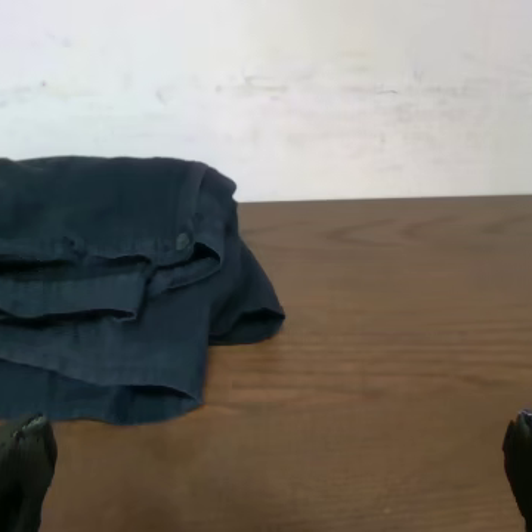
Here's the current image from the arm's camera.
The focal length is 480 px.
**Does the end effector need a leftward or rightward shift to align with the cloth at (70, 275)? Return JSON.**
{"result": "left"}

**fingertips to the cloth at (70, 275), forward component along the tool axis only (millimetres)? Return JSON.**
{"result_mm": 252}

